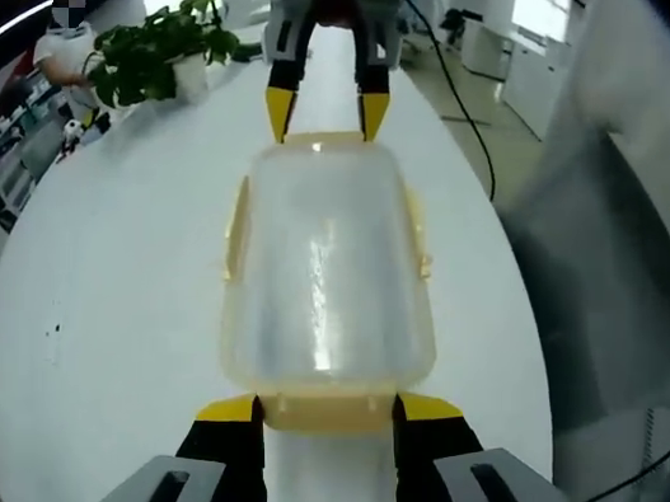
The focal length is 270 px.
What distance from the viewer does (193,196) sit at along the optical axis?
317 millimetres

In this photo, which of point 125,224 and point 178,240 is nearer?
point 178,240

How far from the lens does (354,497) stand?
141 millimetres

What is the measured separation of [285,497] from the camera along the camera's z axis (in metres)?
0.141

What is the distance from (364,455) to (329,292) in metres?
0.133

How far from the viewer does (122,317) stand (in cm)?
22.6

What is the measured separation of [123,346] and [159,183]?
9.78 inches

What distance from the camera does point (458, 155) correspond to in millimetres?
350

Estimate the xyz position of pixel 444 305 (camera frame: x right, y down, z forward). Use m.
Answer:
(0.101, 0.049, 0.229)

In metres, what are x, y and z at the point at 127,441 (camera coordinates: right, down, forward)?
(-0.203, 0.182, 0.152)

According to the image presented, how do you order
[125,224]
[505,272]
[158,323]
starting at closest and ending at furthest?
[158,323] → [505,272] → [125,224]

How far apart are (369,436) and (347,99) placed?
502mm

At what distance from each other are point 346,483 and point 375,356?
108 millimetres

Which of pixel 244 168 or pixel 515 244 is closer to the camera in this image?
pixel 515 244

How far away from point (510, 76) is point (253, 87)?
2879 millimetres

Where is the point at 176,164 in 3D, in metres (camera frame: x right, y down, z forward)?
(-0.252, -0.144, 0.363)

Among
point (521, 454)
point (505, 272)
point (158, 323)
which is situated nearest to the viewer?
point (521, 454)

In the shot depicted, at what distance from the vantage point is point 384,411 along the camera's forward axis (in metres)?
0.109

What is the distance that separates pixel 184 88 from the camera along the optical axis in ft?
1.500

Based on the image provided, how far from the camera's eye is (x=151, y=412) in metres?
0.174

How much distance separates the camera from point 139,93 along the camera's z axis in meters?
0.435

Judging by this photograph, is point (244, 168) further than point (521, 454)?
Yes

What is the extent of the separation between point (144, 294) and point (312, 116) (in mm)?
362
